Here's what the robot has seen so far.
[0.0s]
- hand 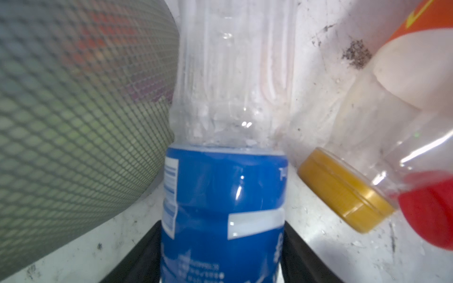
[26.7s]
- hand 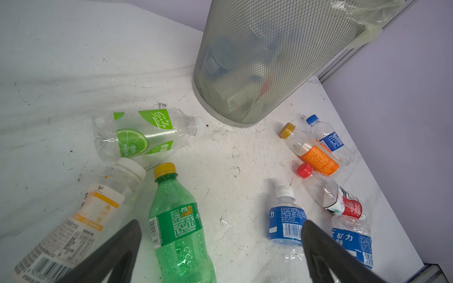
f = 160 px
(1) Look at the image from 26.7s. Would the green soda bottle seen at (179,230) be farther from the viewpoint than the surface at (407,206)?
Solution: No
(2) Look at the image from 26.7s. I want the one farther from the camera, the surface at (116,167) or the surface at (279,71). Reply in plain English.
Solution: The surface at (279,71) is further away.
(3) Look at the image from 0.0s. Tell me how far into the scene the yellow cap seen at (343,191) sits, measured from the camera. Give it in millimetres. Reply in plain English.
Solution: I'd say 68mm.
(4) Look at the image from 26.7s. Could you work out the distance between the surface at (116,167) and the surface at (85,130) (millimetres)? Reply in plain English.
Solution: Estimated: 100mm.
